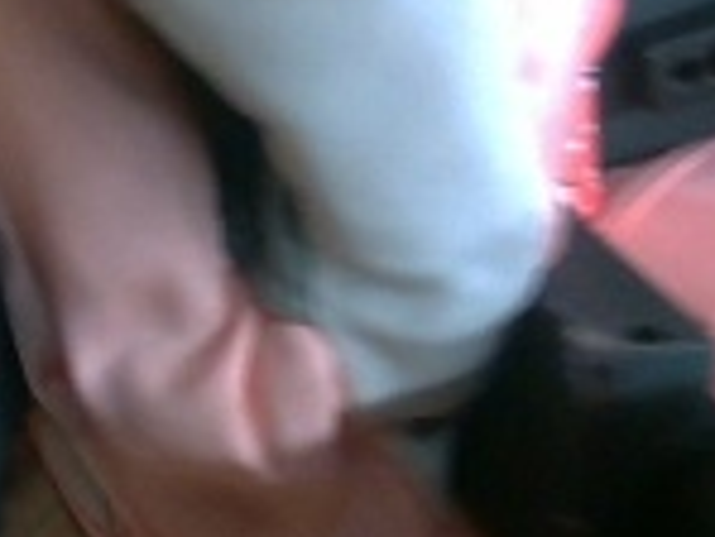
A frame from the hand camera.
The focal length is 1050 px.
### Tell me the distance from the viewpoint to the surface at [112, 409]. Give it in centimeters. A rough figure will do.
8 centimeters

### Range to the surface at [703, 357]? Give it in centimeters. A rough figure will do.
8 centimeters

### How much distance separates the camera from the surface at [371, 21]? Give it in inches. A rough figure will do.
3 inches

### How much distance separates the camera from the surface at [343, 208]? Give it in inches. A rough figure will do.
3 inches

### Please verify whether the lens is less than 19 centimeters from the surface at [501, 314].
yes

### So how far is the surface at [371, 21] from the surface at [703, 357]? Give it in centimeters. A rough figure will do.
3 centimeters

